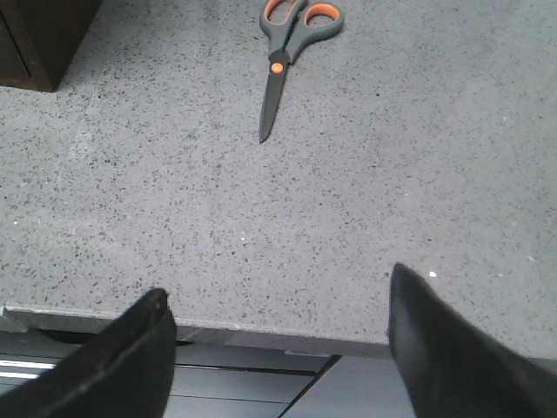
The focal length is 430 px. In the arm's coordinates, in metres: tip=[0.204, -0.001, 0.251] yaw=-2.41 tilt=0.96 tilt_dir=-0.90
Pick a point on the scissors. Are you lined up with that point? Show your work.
Scissors: pixel (291, 35)
Where the gripper would land if lowered vertically: (264, 407)
Error right in the image ≈ 0.022 m
Error up in the image ≈ 0.318 m
Image right, in the arm's axes = (cos(yaw), sin(yaw)) = (cos(-2.41), sin(-2.41)) = (-0.744, -0.668)
Image up, in the arm's axes = (-sin(yaw), cos(yaw)) = (0.668, -0.744)
Move = error right × image right + error up × image up = 0.022 × (-0.744, -0.668) + 0.318 × (0.668, -0.744) = (0.196, -0.251) m
Goal = tip + move = (0.204, -0.001) + (0.196, -0.251) = (0.400, -0.252) m
Length of the move = √(0.196² + (-0.251)²) = 0.318 m
Lined up (within 0.02 m)? 0.318 ≥ 0.02, so no
